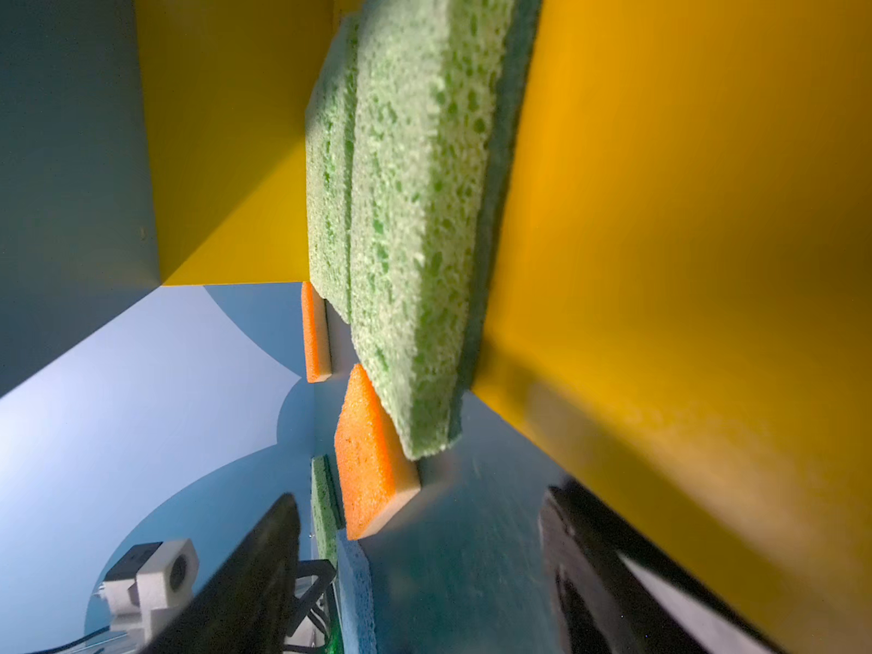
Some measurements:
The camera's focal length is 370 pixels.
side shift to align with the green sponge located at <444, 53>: 0.7 cm right
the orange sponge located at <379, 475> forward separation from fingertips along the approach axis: 6.5 cm
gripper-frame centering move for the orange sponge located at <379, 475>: 1.5 cm left; 6.6 cm down
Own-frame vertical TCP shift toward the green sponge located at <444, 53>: Up
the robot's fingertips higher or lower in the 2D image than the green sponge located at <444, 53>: Lower
